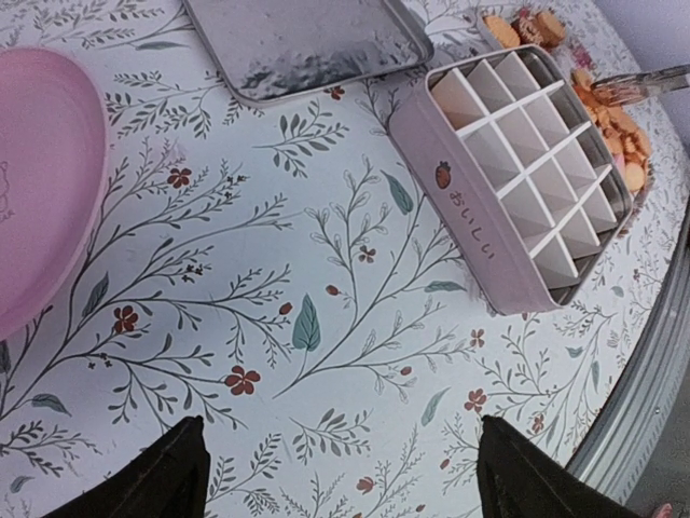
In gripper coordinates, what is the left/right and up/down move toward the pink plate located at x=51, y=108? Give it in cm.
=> To line the gripper up with the pink plate located at x=51, y=108 in its own frame, it should move 19 centimetres left and 10 centimetres up.
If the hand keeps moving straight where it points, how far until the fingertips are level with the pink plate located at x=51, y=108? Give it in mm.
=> Around 137 millimetres to go.
